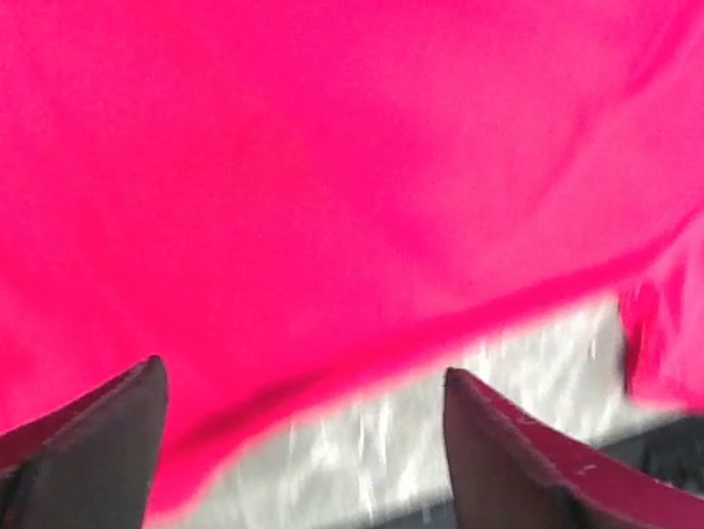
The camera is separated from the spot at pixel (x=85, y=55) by 23.0 cm.
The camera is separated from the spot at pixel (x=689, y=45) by 38.2 cm.
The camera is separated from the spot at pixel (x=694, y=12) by 37.7 cm.
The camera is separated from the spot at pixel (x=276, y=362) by 30.1 cm.
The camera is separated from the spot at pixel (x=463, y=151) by 32.5 cm.
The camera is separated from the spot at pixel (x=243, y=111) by 26.3 cm.
